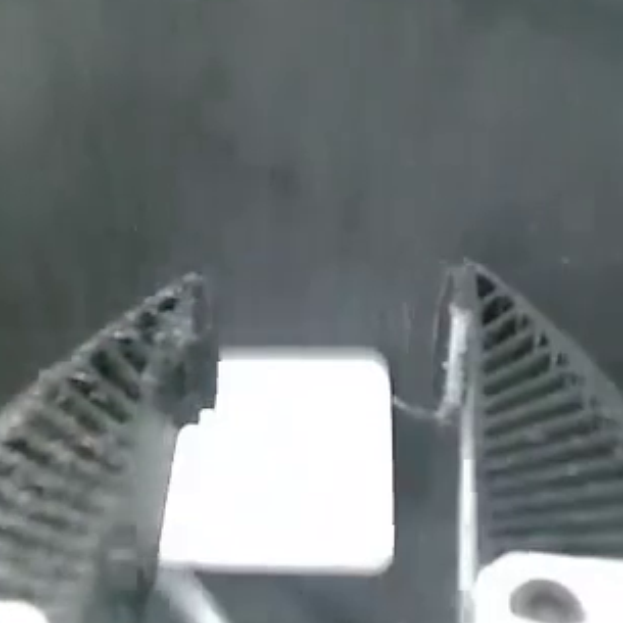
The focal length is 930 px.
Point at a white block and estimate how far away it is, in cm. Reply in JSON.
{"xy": [282, 485], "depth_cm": 17.2}
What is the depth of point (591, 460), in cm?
9.3
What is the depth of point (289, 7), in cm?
19.0
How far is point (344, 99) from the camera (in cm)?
18.8
